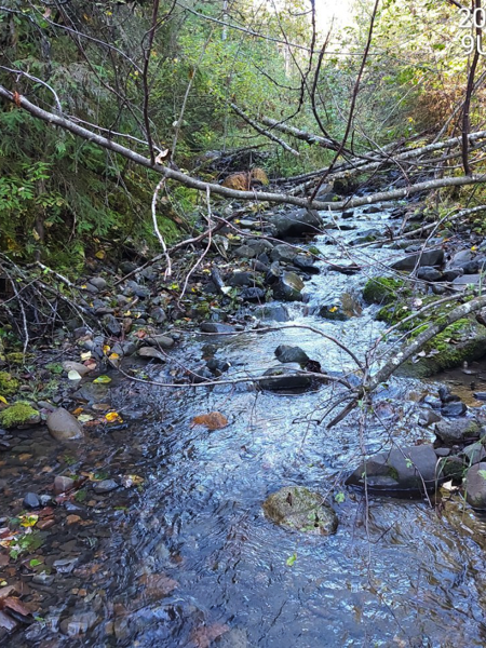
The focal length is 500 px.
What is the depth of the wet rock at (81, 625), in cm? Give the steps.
Edge pixels: (62, 632), (97, 615)
True span: about 20.2 cm
Apparent span = sqrt((97 - 62)^2 + (632 - 615)^2) = 39 px
Distance from the camera = focal length * true span / apparent span = 500 * 20.2 / 39 = 259.0 cm
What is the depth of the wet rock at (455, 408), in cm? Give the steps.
Edge pixels: (440, 410), (467, 408)
True span: about 24.2 cm
Apparent span = sqrt((467 - 440)^2 + (410 - 408)^2) = 27 px
Distance from the camera = focal length * true span / apparent span = 500 * 24.2 / 27 = 448.1 cm
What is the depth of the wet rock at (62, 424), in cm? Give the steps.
Edge pixels: (46, 424), (80, 424)
True span: about 30.0 cm
Apparent span = 80 - 46 = 34 px
Distance from the camera = focal length * true span / apparent span = 500 * 30.0 / 34 = 441.2 cm
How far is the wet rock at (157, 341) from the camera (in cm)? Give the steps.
Edge pixels: (144, 341), (174, 341)
True span: about 36.8 cm
Apparent span = 174 - 144 = 30 px
Distance from the camera = focal length * true span / apparent span = 500 * 36.8 / 30 = 613.3 cm
